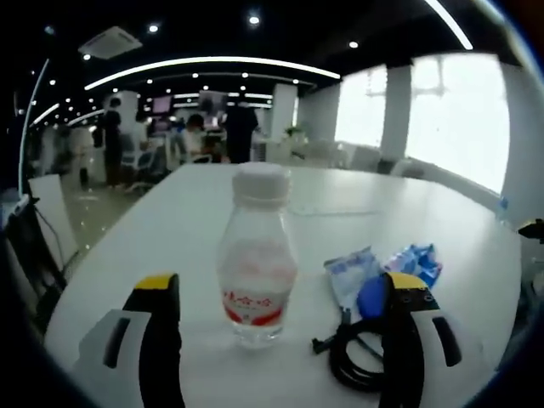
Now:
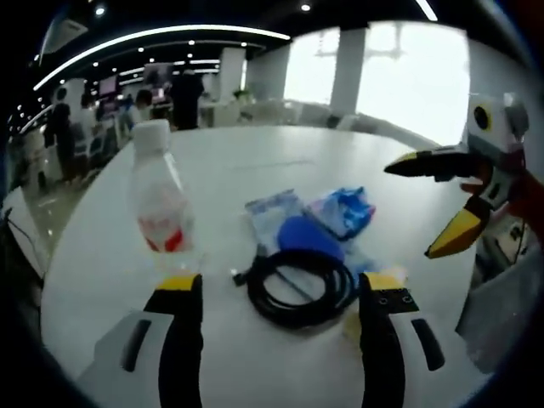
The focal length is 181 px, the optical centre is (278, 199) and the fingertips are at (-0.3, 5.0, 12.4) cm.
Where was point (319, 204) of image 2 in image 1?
[397, 265]
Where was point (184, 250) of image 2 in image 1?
[275, 324]
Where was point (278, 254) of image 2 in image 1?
[361, 321]
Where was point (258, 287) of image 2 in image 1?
[341, 355]
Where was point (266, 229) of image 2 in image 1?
[347, 290]
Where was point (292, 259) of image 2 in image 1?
[374, 326]
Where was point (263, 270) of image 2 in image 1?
[345, 338]
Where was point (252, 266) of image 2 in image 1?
[336, 333]
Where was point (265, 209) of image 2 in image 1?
[345, 268]
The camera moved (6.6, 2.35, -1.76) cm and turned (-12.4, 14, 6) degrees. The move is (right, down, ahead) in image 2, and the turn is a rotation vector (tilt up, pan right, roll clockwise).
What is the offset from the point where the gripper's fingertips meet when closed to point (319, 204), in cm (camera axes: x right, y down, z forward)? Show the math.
Same point in image 1: (397, 265)
Lens distortion: too large to triangulate
Depth by eye ≈ 30.4 cm
Right of the camera = (x - centre x) · depth / focal length = (319 - 278) · 30.4 / 181 = 6.9 cm
Down from the camera = (y - centre y) · depth / focal length = (204 - 199) · 30.4 / 181 = 0.8 cm
Offset = (right, down, depth) - fingertips = (6.9, 0.8, 30.4) - (-0.3, 5.0, 12.4) = (7.2, -4.2, 18.0) cm
Between the fingers? no
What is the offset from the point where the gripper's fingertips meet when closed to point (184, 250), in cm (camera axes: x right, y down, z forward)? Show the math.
Same point in image 1: (275, 324)
Lens distortion: too large to triangulate
Depth by eye ≈ 14.9 cm
Right of the camera ≈ -8.9 cm
Down from the camera ≈ 4.8 cm
Offset = (right, down, depth) - fingertips = (-8.9, 4.8, 14.9) - (-0.3, 5.0, 12.4) = (-8.6, -0.2, 2.5) cm
Between the fingers? no
